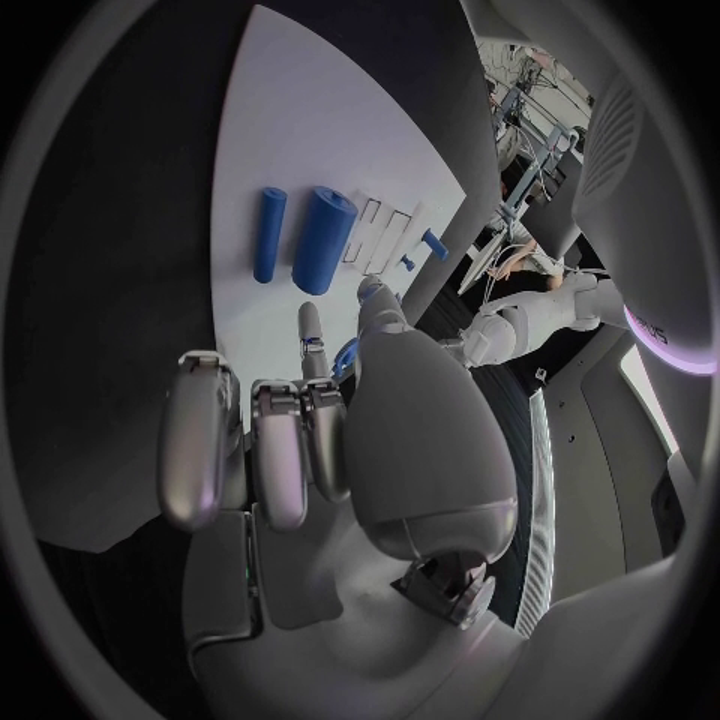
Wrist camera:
> Find the distance between the spot at pixel 282,356 and the camera. Tell me briefly.
23.0 centimetres, roughly.
> The spot at pixel 476,179 or the spot at pixel 398,153, which one's closer? Tell me briefly.
The closer one is the spot at pixel 398,153.
> what depth is the spot at pixel 254,302 at
Tell me briefly.
Maybe 14.8 centimetres.
> please estimate depth for the spot at pixel 359,188
Tell me briefly.
About 14.2 centimetres.
> How much is the distance from the spot at pixel 398,153 to the spot at pixel 198,246? Tell me briefly.
Approximately 16.4 centimetres.
> How do the spot at pixel 197,341 and the spot at pixel 198,246 compare, which is closer to the camera? Tell me briefly.
The closer one is the spot at pixel 198,246.
